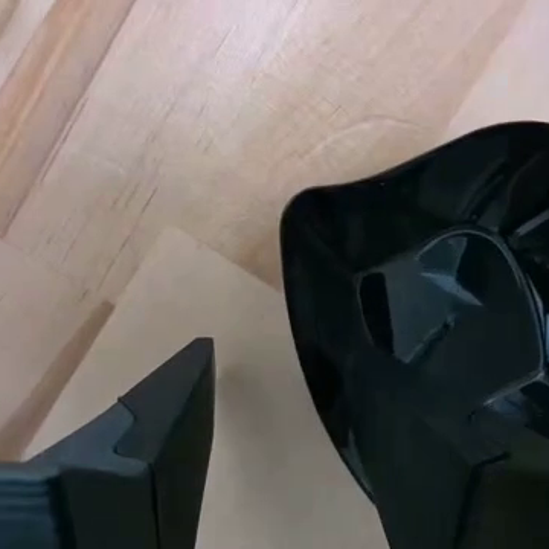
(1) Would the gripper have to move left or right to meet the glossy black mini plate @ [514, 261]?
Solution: right
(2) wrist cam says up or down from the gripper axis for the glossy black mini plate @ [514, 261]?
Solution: up
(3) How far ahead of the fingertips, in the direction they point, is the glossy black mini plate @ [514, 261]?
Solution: 0.8cm
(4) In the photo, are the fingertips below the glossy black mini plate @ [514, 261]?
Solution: yes
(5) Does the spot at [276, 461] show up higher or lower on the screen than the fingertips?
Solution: lower
